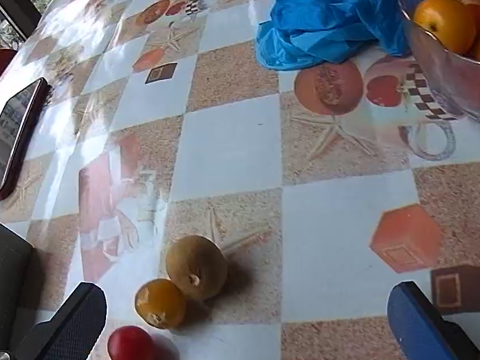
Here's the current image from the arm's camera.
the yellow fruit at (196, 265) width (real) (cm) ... 2.8
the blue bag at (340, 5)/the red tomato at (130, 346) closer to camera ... red tomato
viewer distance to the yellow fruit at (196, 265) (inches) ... 5.5
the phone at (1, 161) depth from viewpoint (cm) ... 27.8
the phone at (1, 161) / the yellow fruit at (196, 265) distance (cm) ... 26.6
